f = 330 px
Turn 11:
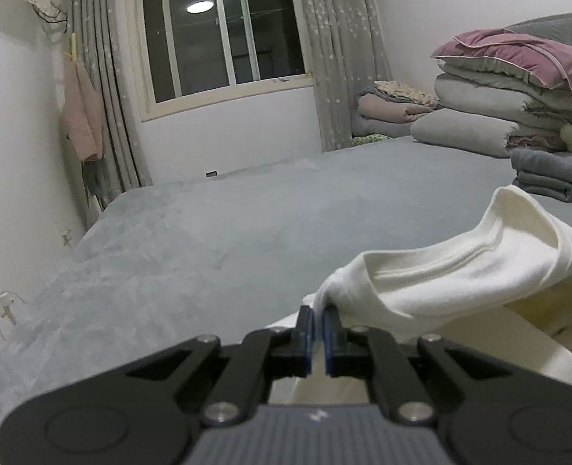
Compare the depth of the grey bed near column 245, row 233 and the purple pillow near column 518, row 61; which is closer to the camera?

the grey bed

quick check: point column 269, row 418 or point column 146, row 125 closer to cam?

point column 269, row 418

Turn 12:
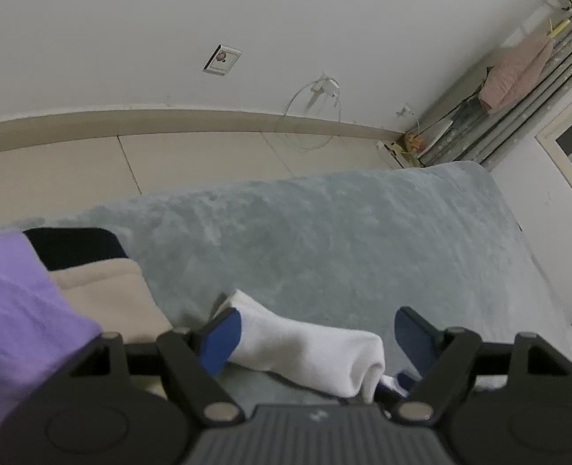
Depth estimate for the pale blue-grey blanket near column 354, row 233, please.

0.36 m

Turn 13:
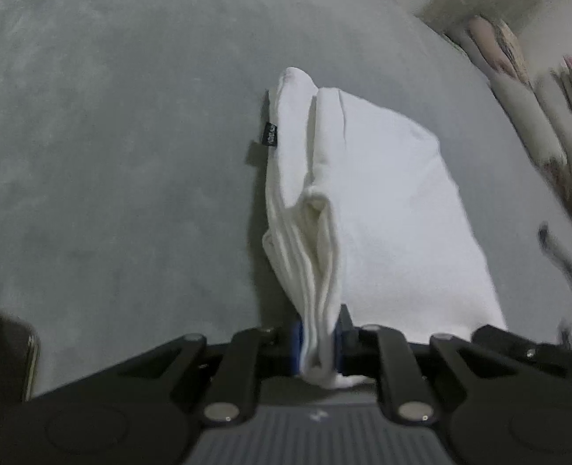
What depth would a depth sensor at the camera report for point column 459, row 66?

0.97 m

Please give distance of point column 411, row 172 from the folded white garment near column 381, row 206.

0.06 m

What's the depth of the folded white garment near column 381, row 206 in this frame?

0.21 m

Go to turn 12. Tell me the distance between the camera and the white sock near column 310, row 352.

0.18 m

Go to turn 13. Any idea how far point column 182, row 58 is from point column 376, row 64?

0.34 m

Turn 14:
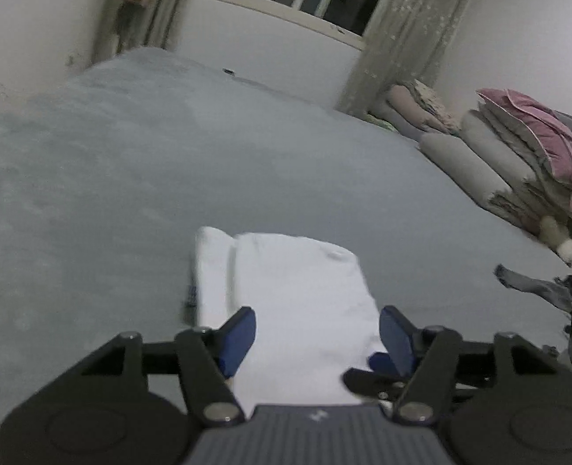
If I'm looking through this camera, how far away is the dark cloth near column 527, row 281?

0.59 m

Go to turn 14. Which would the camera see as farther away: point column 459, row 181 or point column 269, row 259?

point column 459, row 181

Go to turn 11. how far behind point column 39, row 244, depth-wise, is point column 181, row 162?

0.94 m

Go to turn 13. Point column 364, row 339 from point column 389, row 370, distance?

0.03 m

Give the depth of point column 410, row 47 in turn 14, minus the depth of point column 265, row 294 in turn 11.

1.90 m

